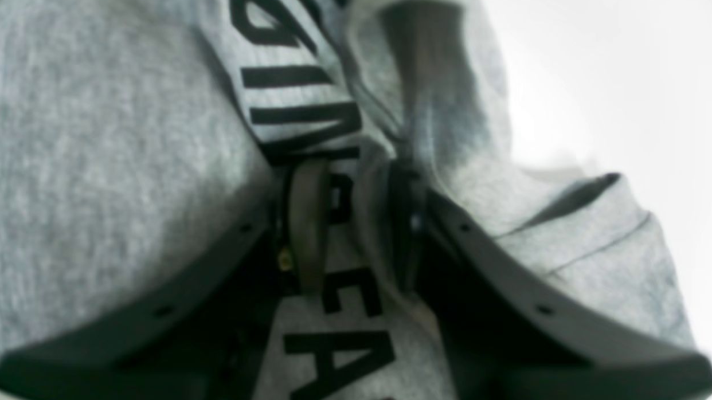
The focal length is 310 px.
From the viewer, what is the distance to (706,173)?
0.194m

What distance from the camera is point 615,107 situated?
0.192 m

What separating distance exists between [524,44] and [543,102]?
0.038 m

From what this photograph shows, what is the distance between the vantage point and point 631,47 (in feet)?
0.659

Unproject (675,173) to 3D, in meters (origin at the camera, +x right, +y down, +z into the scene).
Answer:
(0.197, -0.016, 0.191)

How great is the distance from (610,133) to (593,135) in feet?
0.041

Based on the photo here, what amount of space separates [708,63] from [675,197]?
10.6cm

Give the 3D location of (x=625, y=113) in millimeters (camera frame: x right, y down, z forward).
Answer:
(167, -54, 192)

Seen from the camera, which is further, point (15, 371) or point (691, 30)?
point (691, 30)

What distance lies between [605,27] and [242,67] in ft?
0.758

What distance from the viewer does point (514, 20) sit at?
192mm

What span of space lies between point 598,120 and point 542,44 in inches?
2.25

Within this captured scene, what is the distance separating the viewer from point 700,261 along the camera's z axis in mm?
184

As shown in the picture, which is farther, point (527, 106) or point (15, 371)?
point (527, 106)

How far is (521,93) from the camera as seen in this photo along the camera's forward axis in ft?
0.604

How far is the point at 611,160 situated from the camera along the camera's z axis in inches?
7.34

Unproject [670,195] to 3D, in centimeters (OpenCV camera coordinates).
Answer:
(19.1, -0.3, 18.8)

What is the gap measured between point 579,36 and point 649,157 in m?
0.087

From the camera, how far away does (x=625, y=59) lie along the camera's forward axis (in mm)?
198

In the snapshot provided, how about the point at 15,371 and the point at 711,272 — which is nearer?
the point at 15,371

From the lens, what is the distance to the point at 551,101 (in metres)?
0.186
